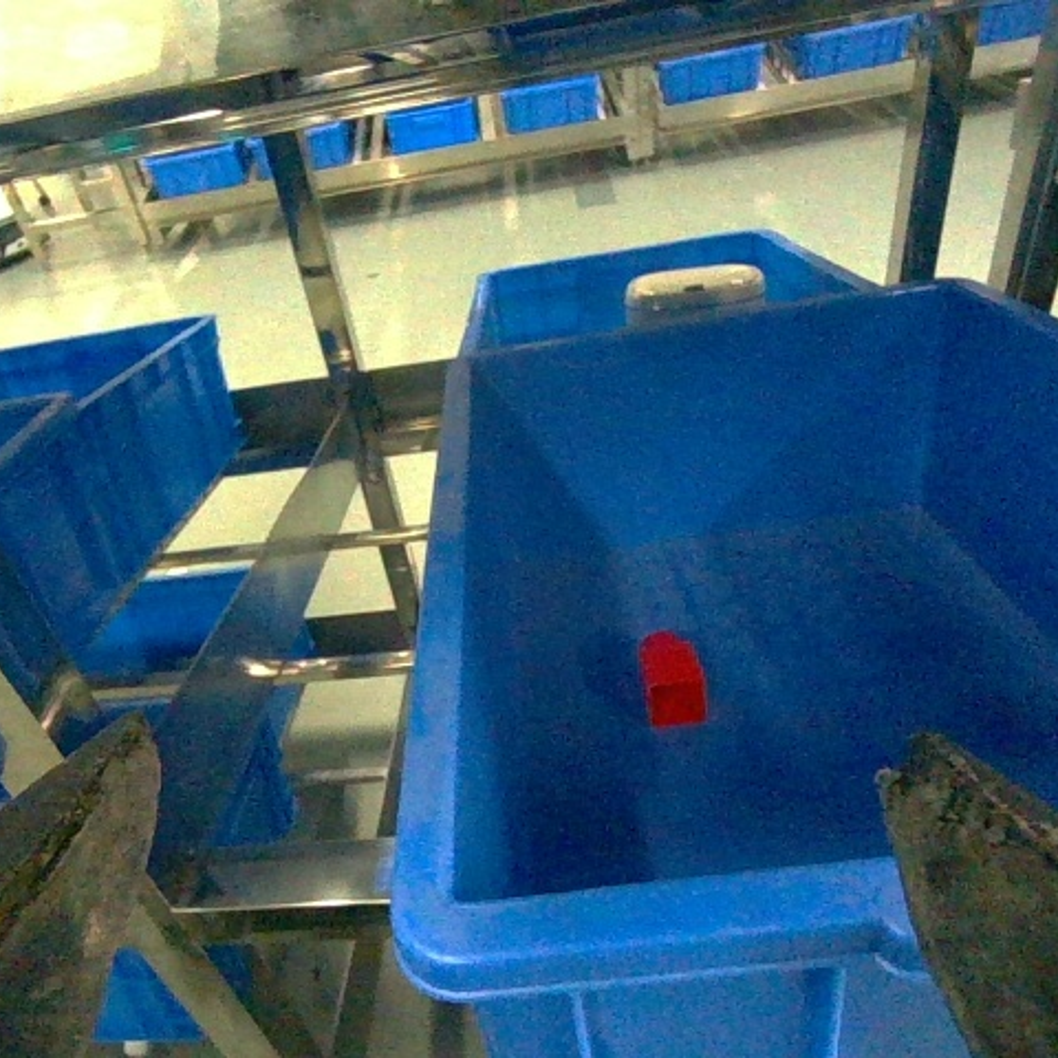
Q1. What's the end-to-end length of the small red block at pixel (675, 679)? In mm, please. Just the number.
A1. 57

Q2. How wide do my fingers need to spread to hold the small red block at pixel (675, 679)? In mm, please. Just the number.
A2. 36

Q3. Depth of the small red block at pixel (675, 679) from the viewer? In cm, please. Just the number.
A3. 50.1

